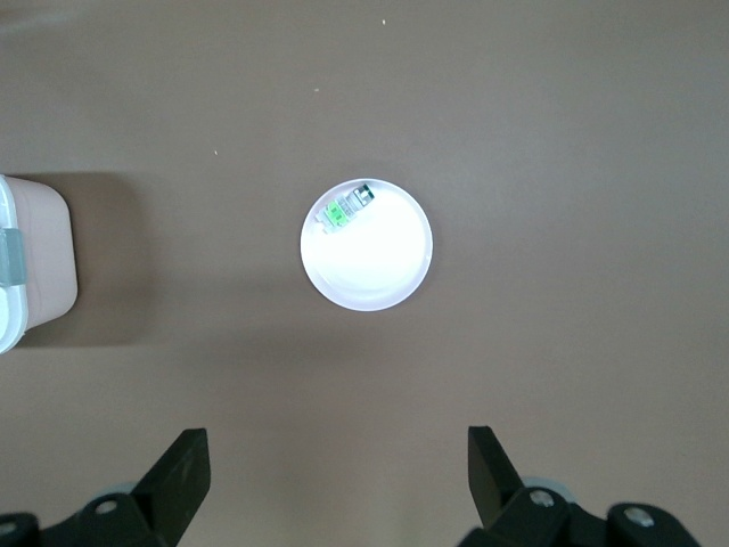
Operator: Estimate how far from the lens the pink plate @ (x=382, y=259) is. In cm, please.
Robot: 62cm.
Operator: please estimate depth for the point at (x=682, y=513)
In cm, please.
Robot: 66cm.
Operator: Along the viewing direction, how far away is the point at (x=711, y=243)? In cm, please.
Robot: 61cm.
